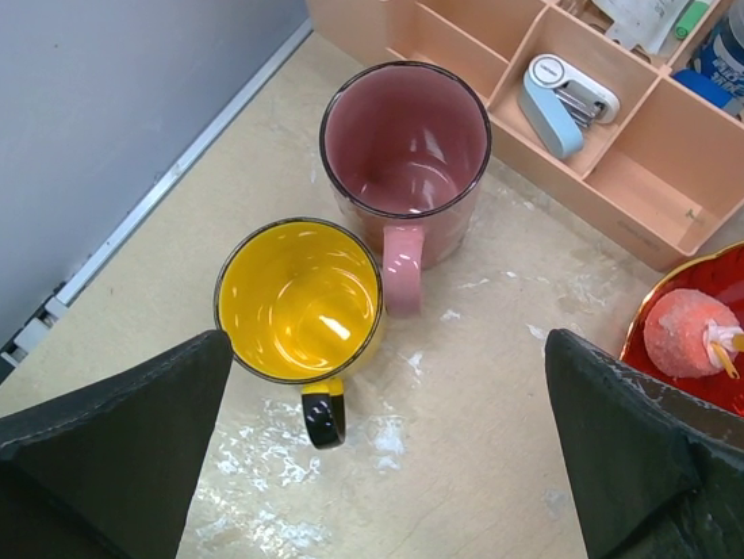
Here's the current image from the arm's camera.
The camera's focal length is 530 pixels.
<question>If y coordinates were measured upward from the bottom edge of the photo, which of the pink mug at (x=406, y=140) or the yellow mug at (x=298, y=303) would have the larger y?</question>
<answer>The pink mug</answer>
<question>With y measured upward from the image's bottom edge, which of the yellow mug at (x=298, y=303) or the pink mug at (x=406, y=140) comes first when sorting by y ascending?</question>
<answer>The yellow mug</answer>
